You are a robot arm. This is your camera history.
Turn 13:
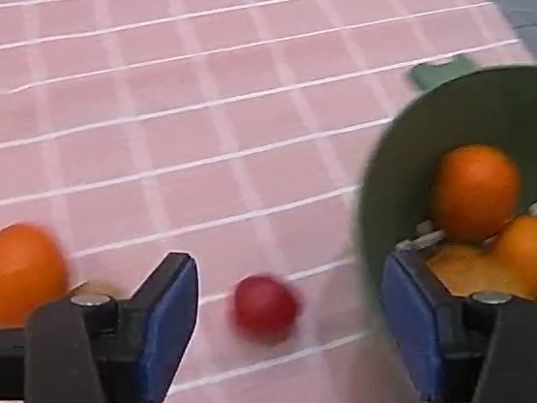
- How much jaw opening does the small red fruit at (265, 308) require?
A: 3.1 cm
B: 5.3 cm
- A: 3.1 cm
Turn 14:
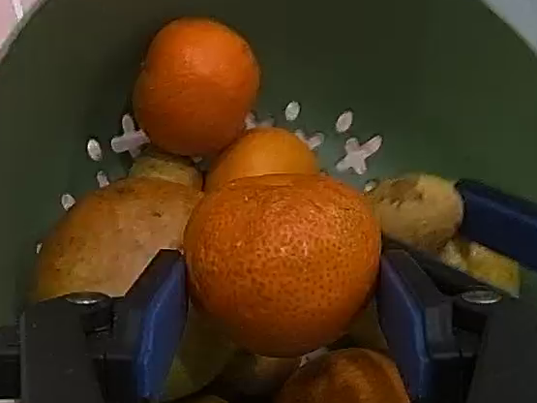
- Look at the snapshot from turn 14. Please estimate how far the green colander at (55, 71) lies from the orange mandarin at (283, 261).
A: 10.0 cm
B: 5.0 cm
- A: 10.0 cm
